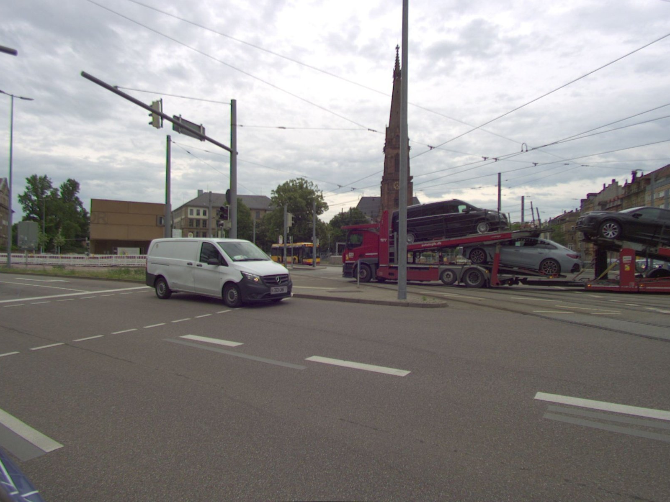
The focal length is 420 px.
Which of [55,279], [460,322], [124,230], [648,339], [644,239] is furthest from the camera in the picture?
[124,230]

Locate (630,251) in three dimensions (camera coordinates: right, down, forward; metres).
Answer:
(12.89, 0.01, 18.48)

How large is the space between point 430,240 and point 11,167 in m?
29.1

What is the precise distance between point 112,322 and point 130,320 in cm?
36

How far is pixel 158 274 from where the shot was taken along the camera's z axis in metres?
12.8

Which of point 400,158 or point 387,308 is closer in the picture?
point 387,308

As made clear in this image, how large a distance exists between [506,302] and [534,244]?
5895mm

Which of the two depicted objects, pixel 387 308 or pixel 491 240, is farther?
pixel 491 240

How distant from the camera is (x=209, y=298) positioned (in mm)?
11475

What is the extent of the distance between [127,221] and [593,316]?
2069 inches

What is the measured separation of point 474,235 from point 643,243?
6.26 m

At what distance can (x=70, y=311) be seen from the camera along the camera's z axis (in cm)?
1059

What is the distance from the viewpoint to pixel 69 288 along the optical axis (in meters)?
16.9

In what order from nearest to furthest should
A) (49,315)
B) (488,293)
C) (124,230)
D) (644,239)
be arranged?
1. (49,315)
2. (488,293)
3. (644,239)
4. (124,230)

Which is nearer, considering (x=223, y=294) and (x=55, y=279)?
(x=223, y=294)

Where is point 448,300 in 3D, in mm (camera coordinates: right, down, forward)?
(3619, 1520, 13369)

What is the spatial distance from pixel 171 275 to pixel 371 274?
10.7m

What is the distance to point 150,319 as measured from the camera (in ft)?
30.9

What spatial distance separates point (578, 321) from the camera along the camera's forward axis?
8.76 metres

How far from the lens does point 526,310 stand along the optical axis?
10.6 meters

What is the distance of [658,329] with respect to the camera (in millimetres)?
7881

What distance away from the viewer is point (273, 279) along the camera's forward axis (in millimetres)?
12148

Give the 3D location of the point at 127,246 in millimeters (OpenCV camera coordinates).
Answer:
(-27220, -598, 54367)
